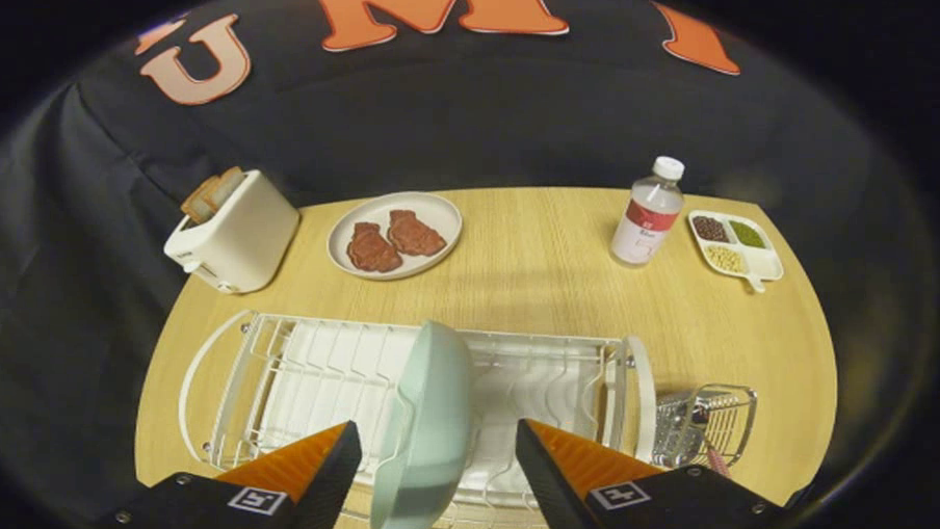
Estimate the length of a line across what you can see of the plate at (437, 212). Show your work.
True size ≈ 19.9 cm
Edges: (329, 252), (461, 219)
Apparent size = sqrt((461 - 329)^2 + (252 - 219)^2) = 136 px
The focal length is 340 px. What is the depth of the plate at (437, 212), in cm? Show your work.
Depth = focal length * true size / apparent size = 340 * 19.9 / 136 = 49.7 cm
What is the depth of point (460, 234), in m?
0.470
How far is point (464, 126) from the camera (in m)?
0.480
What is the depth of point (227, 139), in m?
0.545
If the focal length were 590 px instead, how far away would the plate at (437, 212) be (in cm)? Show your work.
Depth = focal length * true size / apparent size = 590 * 19.9 / 136 = 86.3 cm
